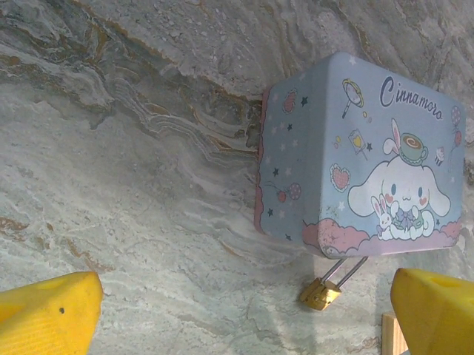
Measured left/right from the fingertips, the pastel tin box seen at (x=363, y=155) sits 7.8 centimeters right.
Measured along the approach axis, the fingertips are short of the brass padlock seen at (x=320, y=294) by 11.3 centimeters.
The pastel tin box seen at (x=363, y=155) lies at roughly 18.9 centimeters from the camera.
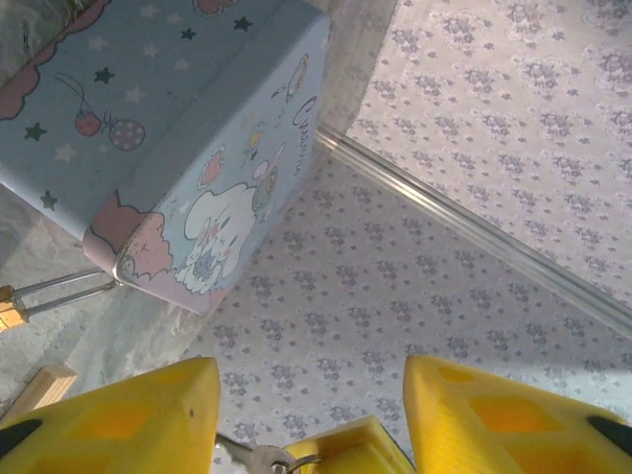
Measured left/right from the fingertips, the pastel-blue cartoon tin box seen at (x=173, y=110) sits 4.6 centimeters left.
Measured along the approach axis, the fingertips are short of the pastel-blue cartoon tin box seen at (x=173, y=110) by 7.4 centimeters.
